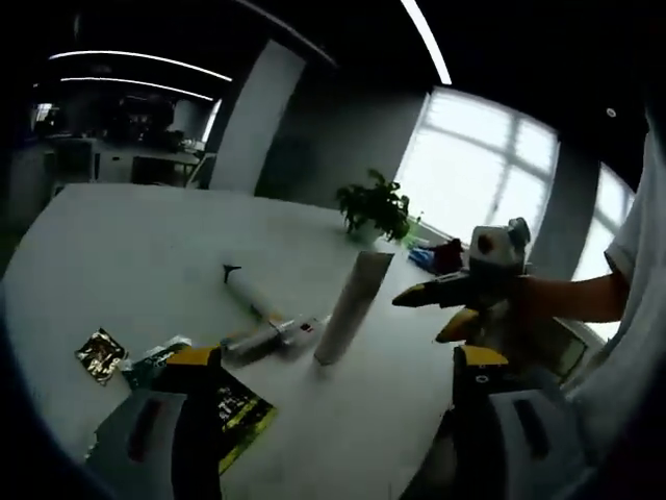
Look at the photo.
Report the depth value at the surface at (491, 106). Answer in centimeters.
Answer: Estimated at 171.8 centimeters.
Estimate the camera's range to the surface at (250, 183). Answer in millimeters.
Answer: It's roughly 2791 millimeters from the lens.
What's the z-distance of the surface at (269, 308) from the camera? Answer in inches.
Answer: Depth: 12.4 inches.
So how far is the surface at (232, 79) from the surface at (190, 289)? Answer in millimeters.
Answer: About 3267 millimeters apart.
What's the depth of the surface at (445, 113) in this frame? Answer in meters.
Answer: Roughly 2.076 meters from the viewpoint.
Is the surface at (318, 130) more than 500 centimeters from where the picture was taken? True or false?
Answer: false
